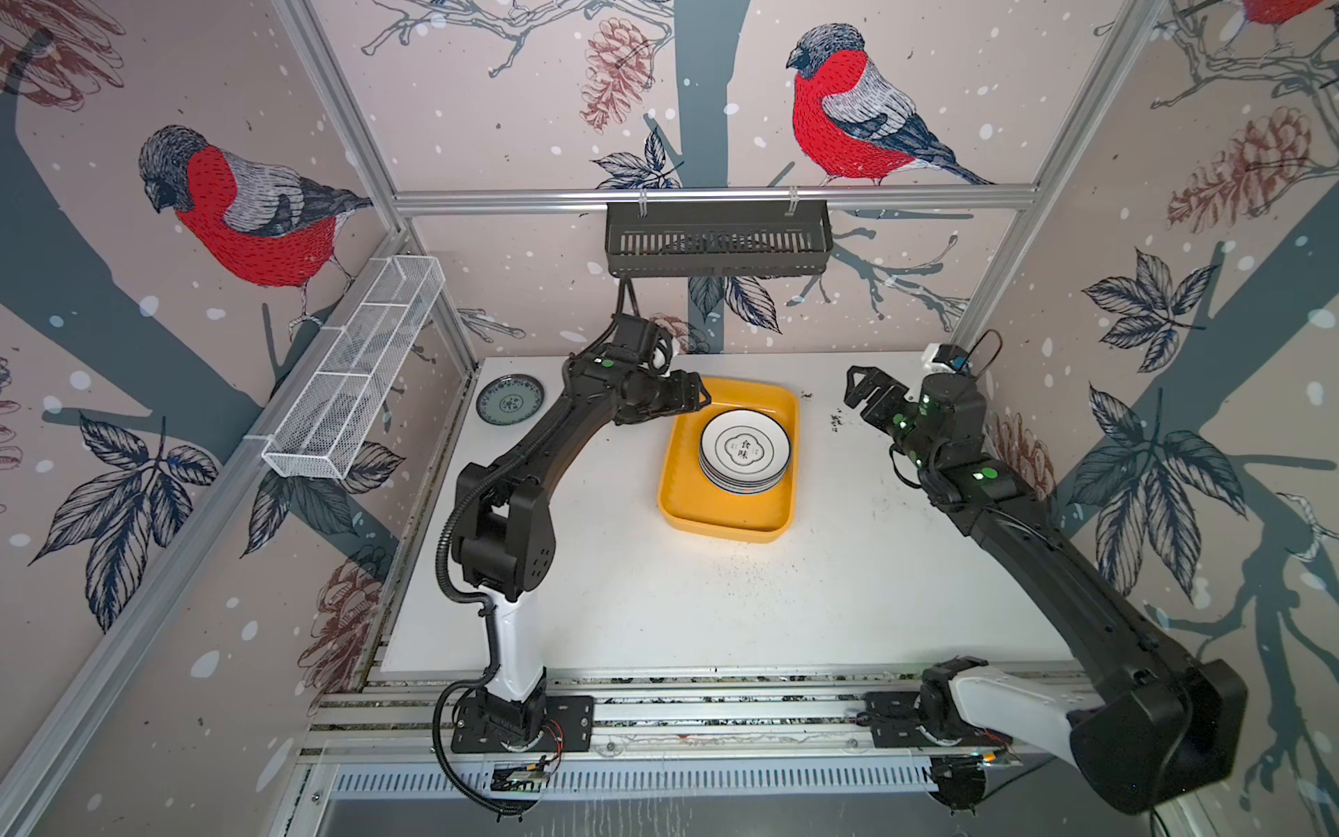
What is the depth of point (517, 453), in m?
0.544
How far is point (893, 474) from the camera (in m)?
0.681
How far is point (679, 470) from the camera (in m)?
1.017
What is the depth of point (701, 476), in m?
0.998
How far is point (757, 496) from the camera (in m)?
0.967
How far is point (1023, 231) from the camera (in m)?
0.986
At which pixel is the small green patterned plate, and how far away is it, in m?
(511, 399), 1.151 m
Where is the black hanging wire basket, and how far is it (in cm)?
(645, 238), 95.2 cm
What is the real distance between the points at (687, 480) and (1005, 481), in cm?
57.6
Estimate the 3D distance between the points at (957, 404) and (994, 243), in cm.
68.1
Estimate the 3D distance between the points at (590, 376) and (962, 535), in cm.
47.6
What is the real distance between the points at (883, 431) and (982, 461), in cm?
13.9
